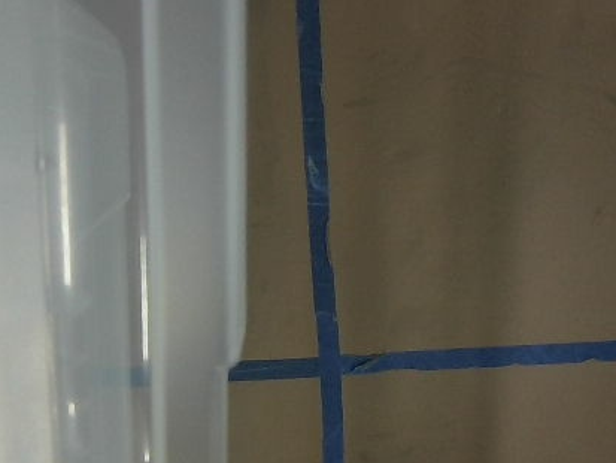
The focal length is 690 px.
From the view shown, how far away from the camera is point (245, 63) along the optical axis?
303mm

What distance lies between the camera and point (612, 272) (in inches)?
12.57

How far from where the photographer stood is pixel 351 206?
1.030ft

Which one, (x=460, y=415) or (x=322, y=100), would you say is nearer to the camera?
(x=322, y=100)

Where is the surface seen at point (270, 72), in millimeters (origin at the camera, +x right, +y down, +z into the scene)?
(-16, -69, 304)

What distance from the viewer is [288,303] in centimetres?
32.1

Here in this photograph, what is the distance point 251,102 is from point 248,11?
1.48 inches

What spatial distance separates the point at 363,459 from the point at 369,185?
5.25 inches

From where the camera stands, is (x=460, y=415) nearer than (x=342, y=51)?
No

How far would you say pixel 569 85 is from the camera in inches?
12.02

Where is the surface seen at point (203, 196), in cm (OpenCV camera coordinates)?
(-4.7, -1.6, 31.2)

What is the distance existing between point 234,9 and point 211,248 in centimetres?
10.4

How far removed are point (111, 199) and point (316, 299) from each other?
10.3cm

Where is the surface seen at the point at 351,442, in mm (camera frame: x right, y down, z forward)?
(21, 103, 333)

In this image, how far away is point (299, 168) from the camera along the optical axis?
0.31m

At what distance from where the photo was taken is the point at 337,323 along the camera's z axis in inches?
12.71

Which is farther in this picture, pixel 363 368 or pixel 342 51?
pixel 363 368

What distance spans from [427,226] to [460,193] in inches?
0.81

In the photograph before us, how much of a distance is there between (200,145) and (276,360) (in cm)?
10.5

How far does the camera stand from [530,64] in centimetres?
30.4

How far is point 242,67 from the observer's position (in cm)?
30.3
